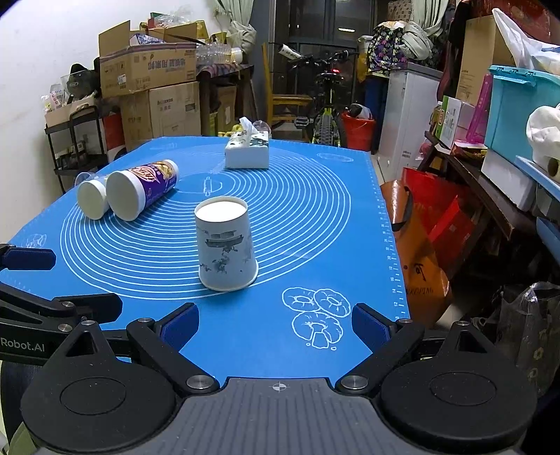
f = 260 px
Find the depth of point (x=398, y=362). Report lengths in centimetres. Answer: 6.5
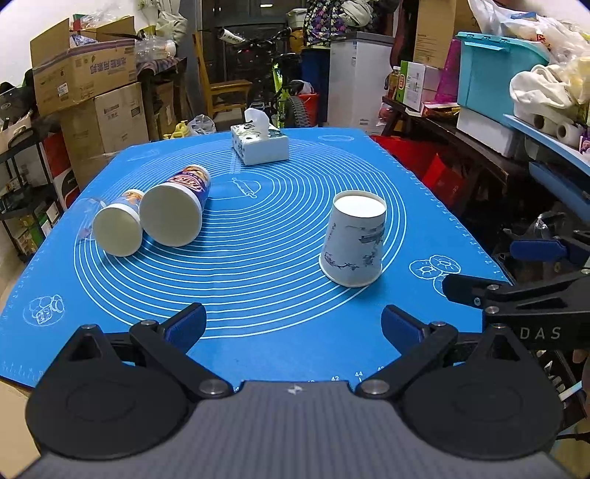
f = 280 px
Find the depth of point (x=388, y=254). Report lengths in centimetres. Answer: 31.6
